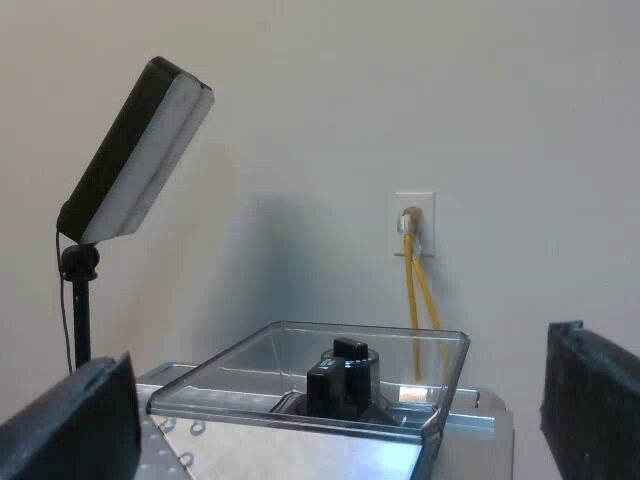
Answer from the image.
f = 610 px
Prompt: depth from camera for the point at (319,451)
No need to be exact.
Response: Estimated at 10 in.

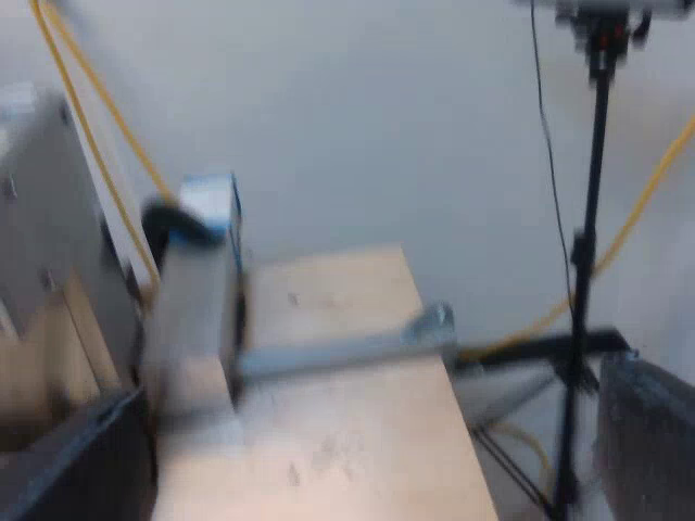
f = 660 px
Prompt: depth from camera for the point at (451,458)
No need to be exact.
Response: Estimated at 24 in.

